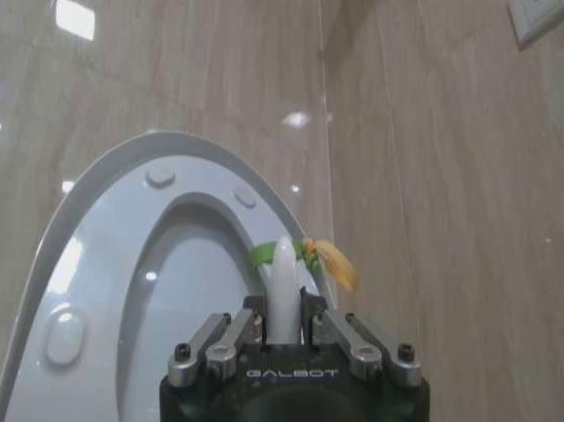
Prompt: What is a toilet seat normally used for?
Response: Sitting on when using the toilet

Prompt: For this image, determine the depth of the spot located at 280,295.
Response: Approximately 0.189 meters.

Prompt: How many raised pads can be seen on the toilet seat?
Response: Three

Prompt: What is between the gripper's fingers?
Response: A white object with a rounded tip

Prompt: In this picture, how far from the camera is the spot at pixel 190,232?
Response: Approximately 0.502 meters.

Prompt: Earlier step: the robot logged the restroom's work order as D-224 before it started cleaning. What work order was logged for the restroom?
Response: D-224

